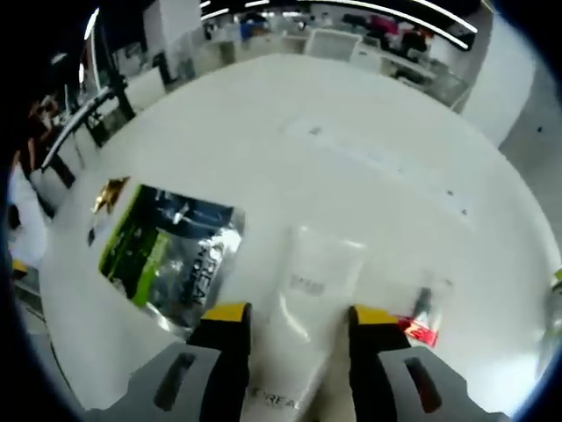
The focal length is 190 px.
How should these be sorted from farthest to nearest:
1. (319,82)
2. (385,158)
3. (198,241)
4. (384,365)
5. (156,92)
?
(156,92) → (319,82) → (385,158) → (198,241) → (384,365)

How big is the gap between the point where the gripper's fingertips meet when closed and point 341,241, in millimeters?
51

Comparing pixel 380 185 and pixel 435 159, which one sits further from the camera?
pixel 435 159

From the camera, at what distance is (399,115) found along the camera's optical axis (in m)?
0.28

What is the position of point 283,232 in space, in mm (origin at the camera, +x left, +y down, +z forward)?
(7, 10, 150)

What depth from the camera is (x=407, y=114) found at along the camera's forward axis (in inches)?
11.37

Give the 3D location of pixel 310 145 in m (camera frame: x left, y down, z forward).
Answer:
(-0.021, -0.088, 0.207)

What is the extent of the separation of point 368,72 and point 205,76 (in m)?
0.55

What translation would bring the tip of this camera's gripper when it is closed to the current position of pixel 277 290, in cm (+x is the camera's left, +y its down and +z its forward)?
(2.1, -0.5, -0.1)

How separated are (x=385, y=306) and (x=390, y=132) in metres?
0.25

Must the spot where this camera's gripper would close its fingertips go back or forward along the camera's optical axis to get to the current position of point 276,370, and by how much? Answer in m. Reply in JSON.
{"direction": "back", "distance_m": 0.031}

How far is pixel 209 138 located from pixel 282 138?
10.0 centimetres

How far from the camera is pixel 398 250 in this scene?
0.472ft

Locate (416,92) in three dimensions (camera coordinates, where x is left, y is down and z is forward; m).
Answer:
(-0.421, -0.432, 0.414)

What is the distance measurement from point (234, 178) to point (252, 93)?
0.23m

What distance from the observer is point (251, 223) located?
6.03 inches

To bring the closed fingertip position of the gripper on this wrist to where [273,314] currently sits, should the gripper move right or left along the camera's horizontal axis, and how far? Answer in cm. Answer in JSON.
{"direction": "left", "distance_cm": 2.4}

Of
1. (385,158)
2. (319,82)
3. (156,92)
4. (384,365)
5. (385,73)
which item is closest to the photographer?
(384,365)

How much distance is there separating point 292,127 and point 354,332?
0.768 feet

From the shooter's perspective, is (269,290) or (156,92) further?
(156,92)

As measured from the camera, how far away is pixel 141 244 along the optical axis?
0.14 metres

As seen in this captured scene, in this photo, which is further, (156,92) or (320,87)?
(156,92)

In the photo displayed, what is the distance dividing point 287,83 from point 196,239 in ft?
1.20

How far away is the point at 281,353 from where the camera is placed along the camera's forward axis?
104mm

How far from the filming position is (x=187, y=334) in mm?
104

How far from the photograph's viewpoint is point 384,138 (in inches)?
8.93

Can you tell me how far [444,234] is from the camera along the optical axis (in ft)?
0.50
